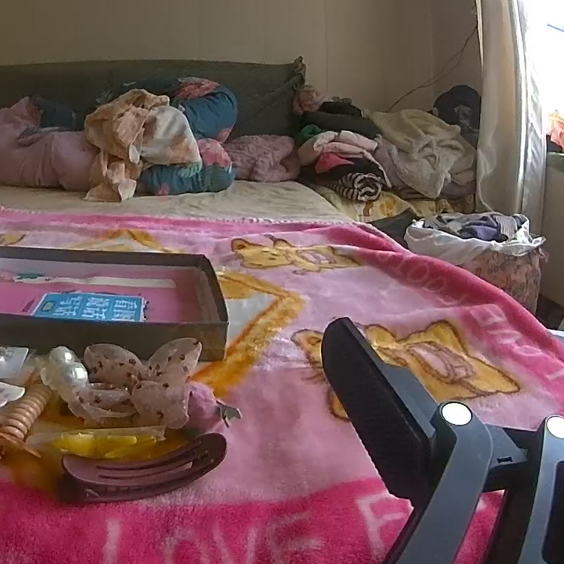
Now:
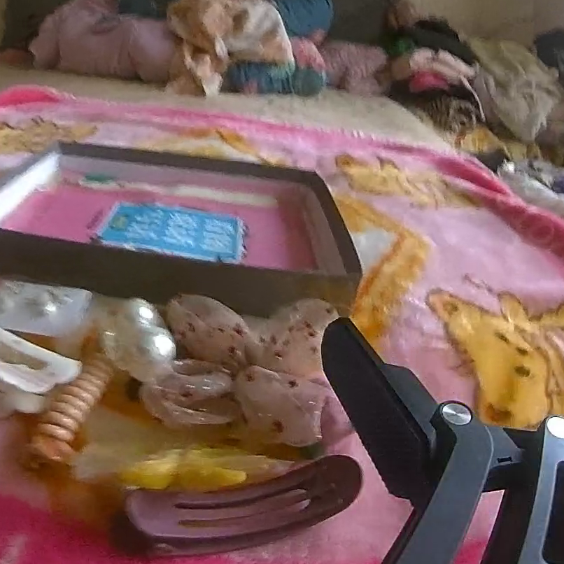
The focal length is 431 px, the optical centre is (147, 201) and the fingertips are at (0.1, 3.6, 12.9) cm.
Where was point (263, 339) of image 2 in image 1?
[151, 367]
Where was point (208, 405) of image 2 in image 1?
[113, 407]
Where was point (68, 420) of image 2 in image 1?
[20, 424]
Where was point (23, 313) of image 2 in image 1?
out of view
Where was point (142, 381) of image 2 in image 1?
[68, 399]
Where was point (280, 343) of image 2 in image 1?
[162, 367]
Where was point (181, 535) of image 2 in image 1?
[102, 483]
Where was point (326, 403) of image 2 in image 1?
[192, 398]
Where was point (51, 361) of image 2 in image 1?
[5, 388]
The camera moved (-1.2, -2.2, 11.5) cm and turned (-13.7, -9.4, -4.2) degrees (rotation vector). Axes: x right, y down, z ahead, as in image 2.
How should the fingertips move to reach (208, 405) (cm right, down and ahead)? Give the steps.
In image 1: (113, 407)
Lens distortion: large, but it mostly cancels out here
Without the rotation = (113, 407) rotated by (13.7, 9.4, 4.2) degrees = (174, 291)
Shift in y = 291 - 405 = -114 px
Pixels from centre = 291 - 201 = 90 px
Depth = (focal length * move down - pixels from centre * move ahead) / shift = (431 * (-2.2) - 90 * 11.5) / (-114) = (-948.2 - 1035) / (-114) = -1983.2 / (-114) = 17.4 cm
Right of the camera: about 2.7 cm
Down from the camera: about 9.0 cm
From the fingertips = (right, down, depth) - fingertips = (2.7, 9.0, 17.4) - (0.1, 3.6, 12.9) = (2.6, 5.4, 4.5) cm
Would closing now pinch that exact spot? no
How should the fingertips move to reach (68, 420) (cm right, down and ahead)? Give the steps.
In image 1: (20, 424)
Lens distortion: too large to triangulate
Depth by eye: about 18.0 cm
Right of the camera: about -3.7 cm
Down from the camera: about 10.2 cm
From the fingertips = (right, down, depth) - fingertips = (-3.7, 10.2, 18.0) - (0.1, 3.6, 12.9) = (-3.8, 6.6, 5.1) cm
Would closing now pinch that exact spot? no
